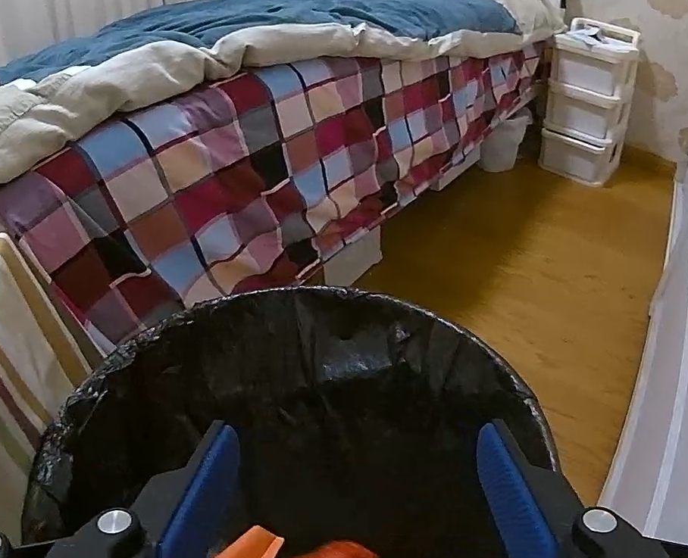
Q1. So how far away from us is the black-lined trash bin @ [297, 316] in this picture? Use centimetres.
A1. 30.1 cm

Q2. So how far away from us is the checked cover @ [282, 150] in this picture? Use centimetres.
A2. 66.1 cm

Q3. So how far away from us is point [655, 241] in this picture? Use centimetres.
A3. 125.0 cm

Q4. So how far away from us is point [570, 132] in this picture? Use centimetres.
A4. 146.6 cm

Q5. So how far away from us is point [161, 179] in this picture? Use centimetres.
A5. 51.3 cm

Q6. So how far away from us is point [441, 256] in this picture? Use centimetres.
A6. 124.8 cm

